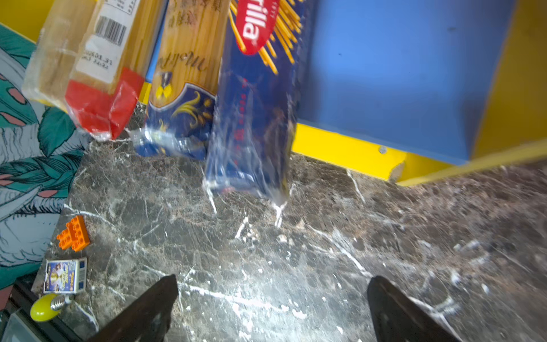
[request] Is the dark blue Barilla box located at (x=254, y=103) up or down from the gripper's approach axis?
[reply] up
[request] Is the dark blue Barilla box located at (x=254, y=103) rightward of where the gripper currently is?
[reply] No
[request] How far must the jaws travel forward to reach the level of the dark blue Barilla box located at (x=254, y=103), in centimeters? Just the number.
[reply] 8.2
